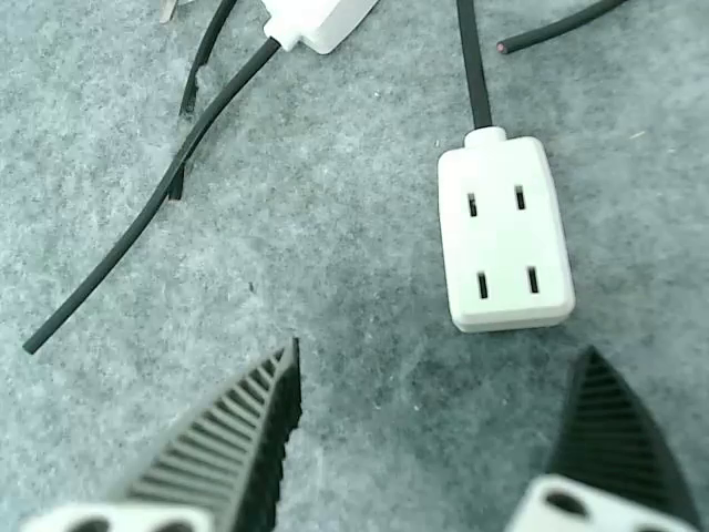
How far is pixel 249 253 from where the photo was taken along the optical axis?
0.17 meters

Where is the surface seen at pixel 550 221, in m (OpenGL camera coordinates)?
(0.051, 0.012, -0.129)

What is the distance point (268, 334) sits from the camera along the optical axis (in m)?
0.16

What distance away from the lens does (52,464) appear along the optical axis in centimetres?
17.0

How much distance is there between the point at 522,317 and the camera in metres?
0.12

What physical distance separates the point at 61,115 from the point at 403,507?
0.20 meters

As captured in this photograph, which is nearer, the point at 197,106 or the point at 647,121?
the point at 647,121

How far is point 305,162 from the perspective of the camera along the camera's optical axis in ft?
0.56

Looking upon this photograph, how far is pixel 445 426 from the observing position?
14.2 cm

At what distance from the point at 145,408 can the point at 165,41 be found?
0.14m

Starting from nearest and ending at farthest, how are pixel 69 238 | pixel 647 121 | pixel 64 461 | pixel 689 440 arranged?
pixel 689 440 < pixel 647 121 < pixel 64 461 < pixel 69 238

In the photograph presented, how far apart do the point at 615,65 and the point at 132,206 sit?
16.9cm

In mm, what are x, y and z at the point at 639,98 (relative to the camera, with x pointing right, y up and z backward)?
(85, 50, -149)

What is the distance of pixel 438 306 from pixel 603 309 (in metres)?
0.04

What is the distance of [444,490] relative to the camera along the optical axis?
138 millimetres

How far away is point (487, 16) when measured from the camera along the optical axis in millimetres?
167

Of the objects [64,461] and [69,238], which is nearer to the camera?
[64,461]

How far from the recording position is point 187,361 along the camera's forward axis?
166 millimetres

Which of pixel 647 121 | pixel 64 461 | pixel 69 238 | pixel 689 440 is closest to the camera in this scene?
pixel 689 440

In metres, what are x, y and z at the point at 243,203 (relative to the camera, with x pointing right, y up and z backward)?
(-0.038, 0.022, -0.174)

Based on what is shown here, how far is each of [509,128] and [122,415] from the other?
15.7 cm

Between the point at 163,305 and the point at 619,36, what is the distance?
0.562 ft

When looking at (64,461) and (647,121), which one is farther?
(64,461)
